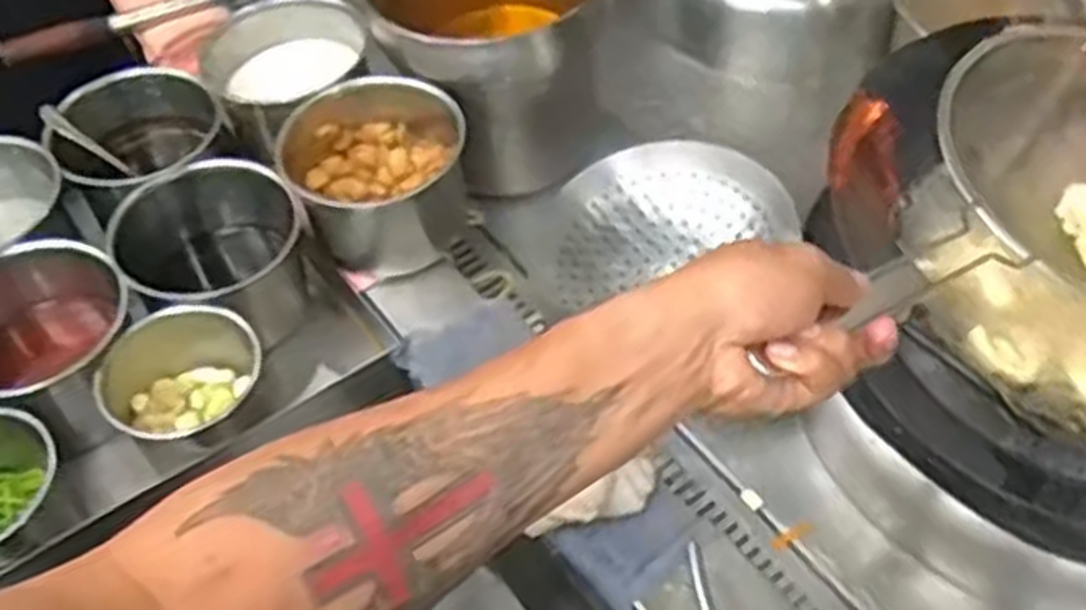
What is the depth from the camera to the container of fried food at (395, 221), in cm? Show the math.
Edge pixels: (377, 75), (377, 280)
True size parallel to the image plane ≈ 18.0 cm
Size in pixels = 280 - 75 = 205 px
Focal length ≈ 1080 px
Distance from the camera = focal length × true size / size in pixels = 1080 × 18.0 / 205 = 94.8 cm
